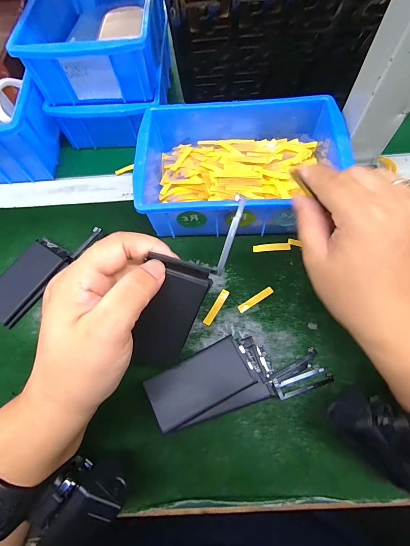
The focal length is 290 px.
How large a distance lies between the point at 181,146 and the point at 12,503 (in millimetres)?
337

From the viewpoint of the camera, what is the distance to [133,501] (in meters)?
0.219

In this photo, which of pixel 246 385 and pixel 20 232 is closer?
pixel 246 385

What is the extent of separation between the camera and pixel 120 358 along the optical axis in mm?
151

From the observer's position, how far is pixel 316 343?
0.857ft

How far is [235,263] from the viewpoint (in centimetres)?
29.9

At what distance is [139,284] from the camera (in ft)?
0.506

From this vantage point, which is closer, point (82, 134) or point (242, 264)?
point (242, 264)

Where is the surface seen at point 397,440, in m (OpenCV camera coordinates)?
(0.119, 0.104, 0.179)

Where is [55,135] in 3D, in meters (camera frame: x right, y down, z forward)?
(-0.193, -0.177, 0.370)

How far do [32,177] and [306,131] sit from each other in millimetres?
332

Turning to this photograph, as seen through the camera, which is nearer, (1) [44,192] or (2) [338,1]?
(2) [338,1]

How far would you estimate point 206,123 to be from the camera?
1.059 ft

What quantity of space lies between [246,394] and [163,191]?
0.221m

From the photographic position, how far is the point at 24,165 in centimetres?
33.7

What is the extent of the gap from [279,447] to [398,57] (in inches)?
12.13

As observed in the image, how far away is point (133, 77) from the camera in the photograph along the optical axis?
0.292 metres

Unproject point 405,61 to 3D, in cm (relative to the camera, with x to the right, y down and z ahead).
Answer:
(14.8, -15.5, 21.1)

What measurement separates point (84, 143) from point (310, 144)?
0.907 ft

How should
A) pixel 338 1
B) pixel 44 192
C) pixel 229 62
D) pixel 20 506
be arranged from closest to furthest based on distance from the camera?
pixel 20 506, pixel 338 1, pixel 229 62, pixel 44 192

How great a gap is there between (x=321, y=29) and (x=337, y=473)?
0.391m

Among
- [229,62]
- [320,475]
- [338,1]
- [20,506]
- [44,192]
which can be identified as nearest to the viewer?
[20,506]

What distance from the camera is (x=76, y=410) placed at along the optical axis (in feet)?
0.484
